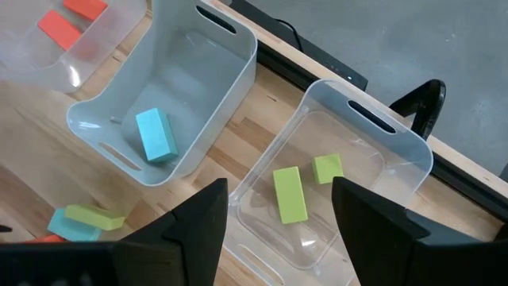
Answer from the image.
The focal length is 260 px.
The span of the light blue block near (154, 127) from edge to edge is 3.6 centimetres.
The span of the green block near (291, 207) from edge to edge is 2.8 centimetres.
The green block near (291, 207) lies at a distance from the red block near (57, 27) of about 38.8 centimetres.
